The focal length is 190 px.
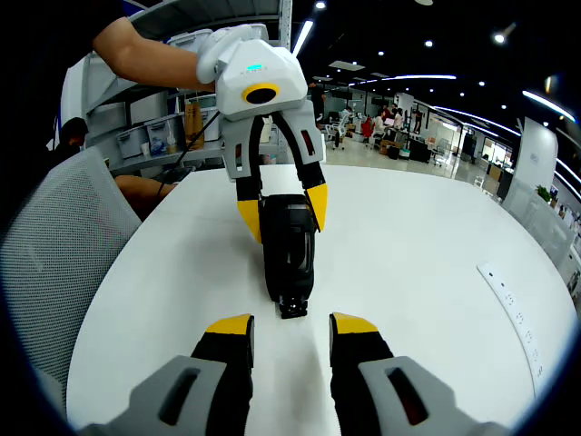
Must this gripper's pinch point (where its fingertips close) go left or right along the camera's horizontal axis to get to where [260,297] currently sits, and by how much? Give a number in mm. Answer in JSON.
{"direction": "left", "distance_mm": 38}

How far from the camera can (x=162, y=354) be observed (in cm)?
11.2

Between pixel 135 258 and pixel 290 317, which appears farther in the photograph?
pixel 135 258

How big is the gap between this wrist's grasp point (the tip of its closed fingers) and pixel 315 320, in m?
0.047

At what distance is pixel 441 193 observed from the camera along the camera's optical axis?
0.449 meters

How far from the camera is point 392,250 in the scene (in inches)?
9.63

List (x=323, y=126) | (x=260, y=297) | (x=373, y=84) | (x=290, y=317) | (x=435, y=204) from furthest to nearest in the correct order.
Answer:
(x=373, y=84) > (x=323, y=126) > (x=435, y=204) > (x=260, y=297) > (x=290, y=317)

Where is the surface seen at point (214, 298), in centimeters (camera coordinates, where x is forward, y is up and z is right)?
(17.5, -7.6, -8.2)

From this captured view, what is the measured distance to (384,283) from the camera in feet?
0.643

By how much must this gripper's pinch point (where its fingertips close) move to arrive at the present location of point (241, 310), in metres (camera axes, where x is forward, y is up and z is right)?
(0.041, -0.020, -0.055)

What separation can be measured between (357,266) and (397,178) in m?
0.418

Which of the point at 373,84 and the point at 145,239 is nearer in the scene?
the point at 145,239

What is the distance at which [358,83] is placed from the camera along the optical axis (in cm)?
462.7

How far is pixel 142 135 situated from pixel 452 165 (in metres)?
6.087

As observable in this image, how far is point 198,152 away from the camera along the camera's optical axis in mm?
879

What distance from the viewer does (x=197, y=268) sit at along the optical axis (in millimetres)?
206

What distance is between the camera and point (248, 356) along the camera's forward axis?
0.219 feet

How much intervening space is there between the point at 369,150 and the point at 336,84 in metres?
2.744

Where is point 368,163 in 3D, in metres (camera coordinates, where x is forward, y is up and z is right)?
(3.218, 1.131, 1.357)

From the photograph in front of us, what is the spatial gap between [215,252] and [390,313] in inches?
8.63

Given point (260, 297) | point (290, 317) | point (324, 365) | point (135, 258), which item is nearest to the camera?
point (324, 365)

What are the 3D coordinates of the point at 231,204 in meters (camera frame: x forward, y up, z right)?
(0.337, 0.036, -0.115)

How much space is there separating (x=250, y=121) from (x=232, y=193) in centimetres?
23.3

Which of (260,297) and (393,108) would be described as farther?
(393,108)

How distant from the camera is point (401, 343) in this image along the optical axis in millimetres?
133

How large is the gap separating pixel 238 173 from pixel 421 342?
0.247 metres

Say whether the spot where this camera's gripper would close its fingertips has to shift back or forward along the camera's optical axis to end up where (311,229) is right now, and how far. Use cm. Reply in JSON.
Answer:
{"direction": "forward", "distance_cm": 3.2}
